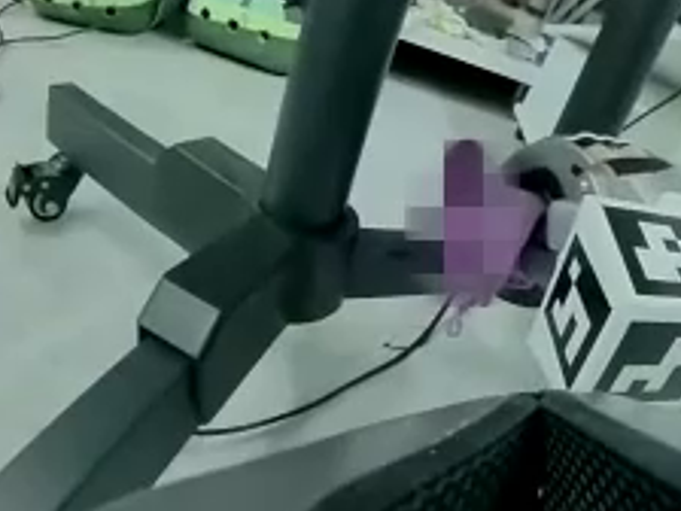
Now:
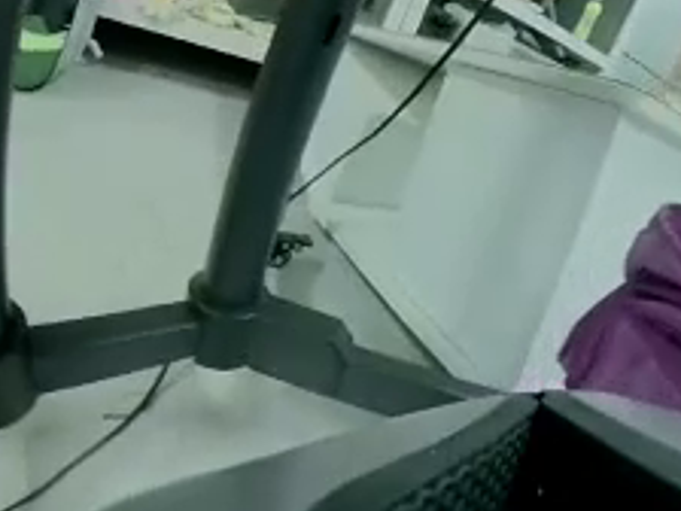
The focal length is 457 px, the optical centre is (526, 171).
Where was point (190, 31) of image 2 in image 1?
[426, 38]
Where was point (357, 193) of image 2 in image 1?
hidden
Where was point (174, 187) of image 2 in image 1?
[428, 154]
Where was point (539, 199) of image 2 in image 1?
out of view
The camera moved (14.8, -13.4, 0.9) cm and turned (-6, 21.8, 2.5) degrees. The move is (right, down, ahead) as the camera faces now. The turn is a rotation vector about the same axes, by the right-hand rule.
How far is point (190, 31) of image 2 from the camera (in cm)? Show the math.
Match in image 1: (426, 38)
Lens distortion: too large to triangulate
Depth by eye ~ 104.2 cm
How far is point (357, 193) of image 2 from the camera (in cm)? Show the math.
Match in image 1: hidden, so can't triangulate
Depth by eye ~ 86.4 cm
